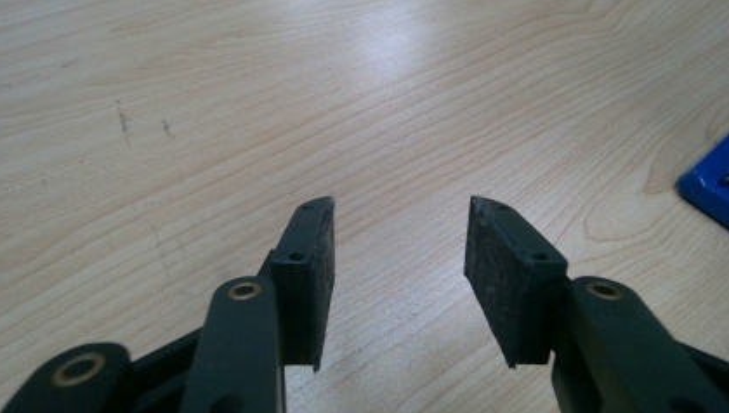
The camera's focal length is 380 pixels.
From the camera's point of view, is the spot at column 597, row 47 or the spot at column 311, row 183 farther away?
The spot at column 597, row 47 is further away.
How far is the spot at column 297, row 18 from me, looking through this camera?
About 26.5 cm from the camera.
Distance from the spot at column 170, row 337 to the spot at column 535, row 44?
I'd say 26.4 cm.
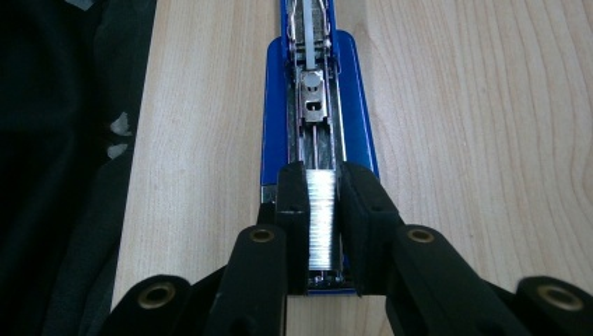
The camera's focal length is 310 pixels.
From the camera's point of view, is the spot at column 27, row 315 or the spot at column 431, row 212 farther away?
The spot at column 27, row 315 is further away.
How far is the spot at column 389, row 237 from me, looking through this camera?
About 7.4 cm from the camera.
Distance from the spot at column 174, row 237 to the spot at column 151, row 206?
I'd say 2.1 cm.
